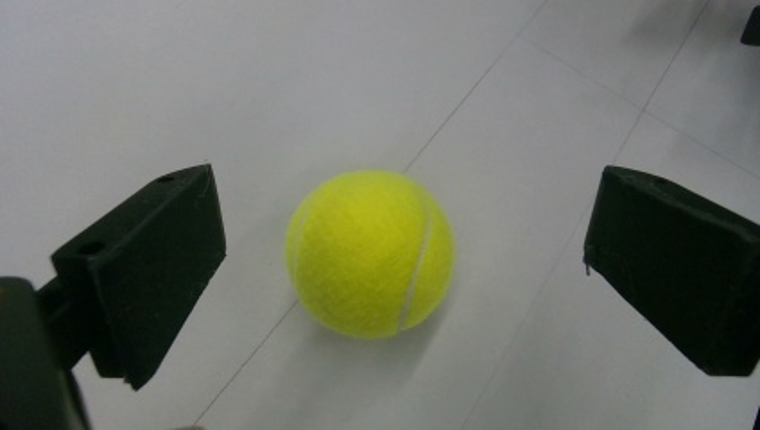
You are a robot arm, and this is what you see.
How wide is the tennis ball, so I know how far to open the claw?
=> 61 mm.
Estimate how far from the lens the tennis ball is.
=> 128 mm.
